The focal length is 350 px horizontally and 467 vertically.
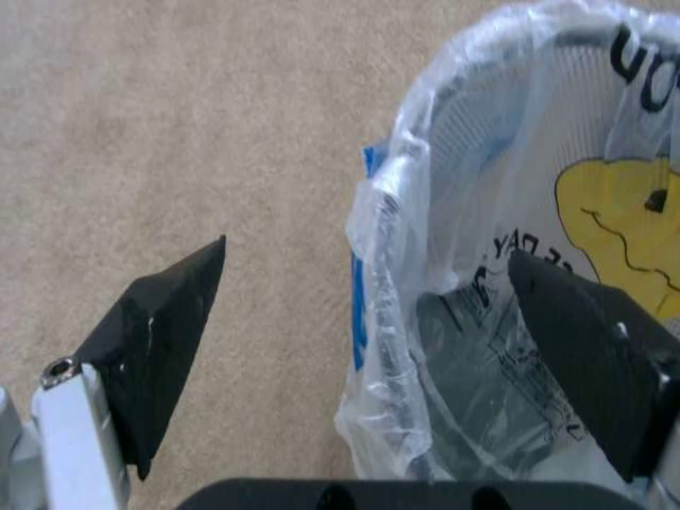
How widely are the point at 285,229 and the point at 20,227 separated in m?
0.337

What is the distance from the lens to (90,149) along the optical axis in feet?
1.493

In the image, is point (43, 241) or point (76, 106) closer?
point (43, 241)

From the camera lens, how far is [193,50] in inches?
19.51

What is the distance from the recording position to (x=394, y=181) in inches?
5.94

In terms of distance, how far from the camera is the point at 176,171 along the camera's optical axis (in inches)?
17.38

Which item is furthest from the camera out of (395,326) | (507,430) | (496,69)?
(507,430)

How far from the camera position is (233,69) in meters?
0.483

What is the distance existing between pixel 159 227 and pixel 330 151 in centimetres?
22.4

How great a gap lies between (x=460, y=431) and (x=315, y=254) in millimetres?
208

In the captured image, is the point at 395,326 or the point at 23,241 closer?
the point at 395,326

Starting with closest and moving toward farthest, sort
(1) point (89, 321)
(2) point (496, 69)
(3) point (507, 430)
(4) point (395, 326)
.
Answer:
(4) point (395, 326) < (2) point (496, 69) < (3) point (507, 430) < (1) point (89, 321)

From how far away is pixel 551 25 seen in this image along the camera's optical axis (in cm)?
17.0

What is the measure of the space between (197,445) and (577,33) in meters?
0.398

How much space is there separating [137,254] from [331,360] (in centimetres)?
25.6

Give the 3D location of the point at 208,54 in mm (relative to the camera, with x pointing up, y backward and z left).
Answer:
(221, -492, 193)

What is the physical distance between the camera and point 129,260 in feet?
1.347

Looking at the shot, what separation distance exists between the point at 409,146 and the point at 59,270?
0.452 m

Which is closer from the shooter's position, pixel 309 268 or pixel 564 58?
pixel 564 58

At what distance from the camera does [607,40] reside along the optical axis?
0.171 m

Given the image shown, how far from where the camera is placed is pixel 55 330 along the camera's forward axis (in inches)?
15.39

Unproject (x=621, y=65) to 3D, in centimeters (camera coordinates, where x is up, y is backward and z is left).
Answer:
(7.4, -17.5, -14.3)

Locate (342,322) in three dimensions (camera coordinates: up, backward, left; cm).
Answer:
(-5.3, -38.0, 0.0)
